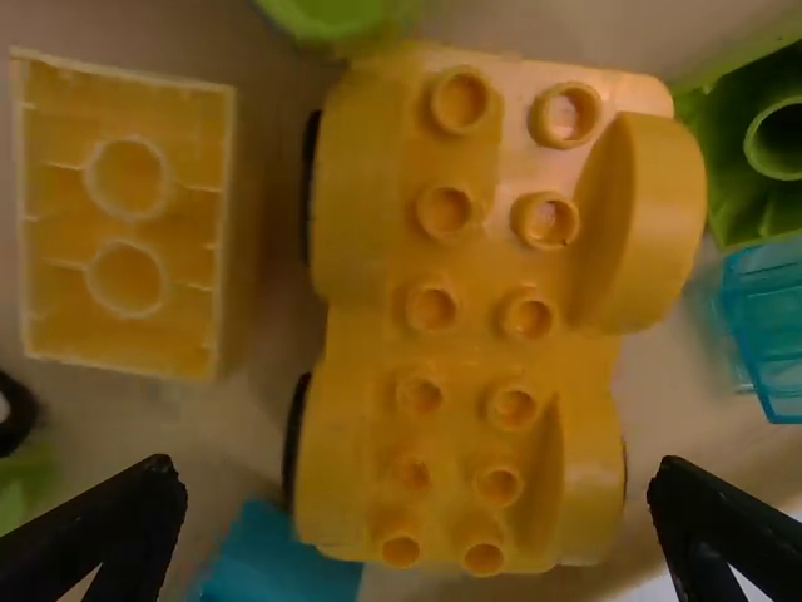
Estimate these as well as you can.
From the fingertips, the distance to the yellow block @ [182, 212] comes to 6.4 cm.
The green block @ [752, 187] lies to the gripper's right.
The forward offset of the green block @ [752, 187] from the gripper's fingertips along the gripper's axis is 2.1 cm.
